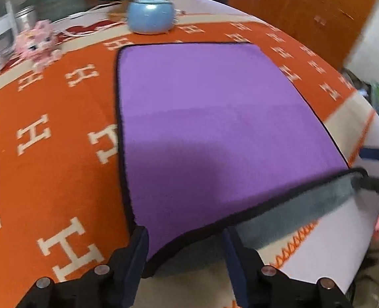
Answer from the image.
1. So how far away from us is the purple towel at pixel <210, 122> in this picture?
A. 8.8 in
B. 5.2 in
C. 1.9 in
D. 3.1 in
A
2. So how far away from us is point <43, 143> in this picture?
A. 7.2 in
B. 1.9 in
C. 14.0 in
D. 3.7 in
A
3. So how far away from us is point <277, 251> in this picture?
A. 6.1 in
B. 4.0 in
A
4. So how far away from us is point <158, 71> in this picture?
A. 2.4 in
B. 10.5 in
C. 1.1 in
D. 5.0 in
B
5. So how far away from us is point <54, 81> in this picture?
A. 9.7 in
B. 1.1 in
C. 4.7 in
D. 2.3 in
A
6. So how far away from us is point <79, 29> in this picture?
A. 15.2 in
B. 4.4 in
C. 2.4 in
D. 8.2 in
A
